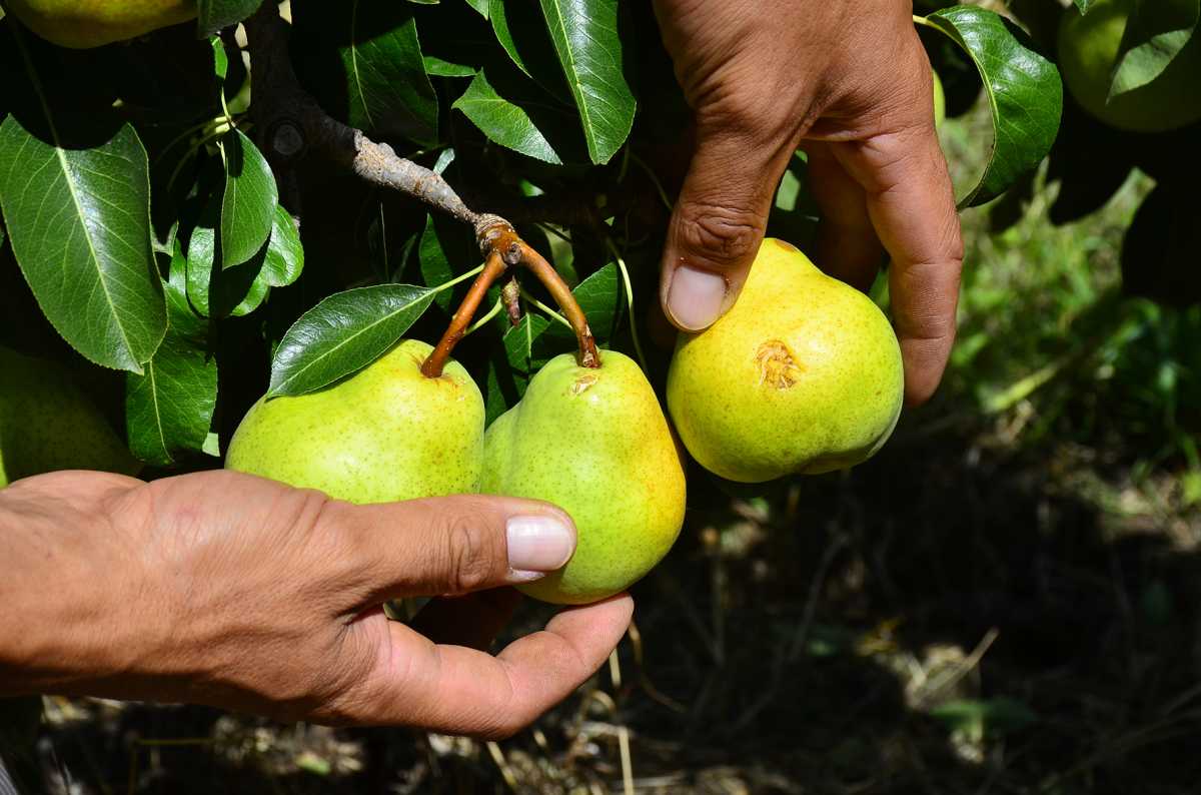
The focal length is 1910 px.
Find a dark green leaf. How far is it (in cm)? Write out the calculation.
Pixel: (173, 382)
Opposite edges: (161, 464), (178, 245)
Size in pixels = sqrt((178 - 161)**2 + (464 - 245)**2) = 220 px
Real size ~ 6.0 cm
Depth = focal length * real size / size in pixels = 1910 * 6.0 / 220 = 52.1 cm
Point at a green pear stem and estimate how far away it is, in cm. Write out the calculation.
Pixel: (463, 314)
Opposite edges: (426, 377), (499, 252)
Size in pixels = sqrt((499 - 426)**2 + (377 - 252)**2) = 145 px
Real size ~ 3.9 cm
Depth = focal length * real size / size in pixels = 1910 * 3.9 / 145 = 51.4 cm
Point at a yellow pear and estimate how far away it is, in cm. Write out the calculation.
Pixel: (593, 471)
Opposite edges: (564, 355), (623, 589)
Size in pixels = sqrt((623 - 564)**2 + (589 - 355)**2) = 241 px
Real size ~ 6.6 cm
Depth = focal length * real size / size in pixels = 1910 * 6.6 / 241 = 52.3 cm
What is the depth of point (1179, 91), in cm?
61.2
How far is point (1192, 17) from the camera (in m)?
0.60
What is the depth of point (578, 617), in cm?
56.8
